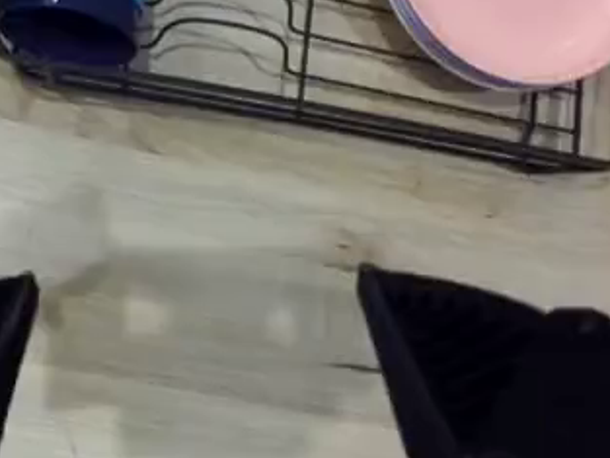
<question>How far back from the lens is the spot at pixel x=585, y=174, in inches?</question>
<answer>It's about 20.1 inches away.</answer>
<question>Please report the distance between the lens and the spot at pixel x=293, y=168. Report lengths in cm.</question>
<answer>44.9 centimeters from the camera.</answer>
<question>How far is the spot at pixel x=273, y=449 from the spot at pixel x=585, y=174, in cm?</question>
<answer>About 27.6 centimeters.</answer>
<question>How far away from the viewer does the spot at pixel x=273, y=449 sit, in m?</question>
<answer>It's 0.429 meters away.</answer>
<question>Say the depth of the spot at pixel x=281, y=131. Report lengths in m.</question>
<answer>Approximately 0.449 meters.</answer>
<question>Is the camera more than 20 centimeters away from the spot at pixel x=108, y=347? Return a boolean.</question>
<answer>true</answer>
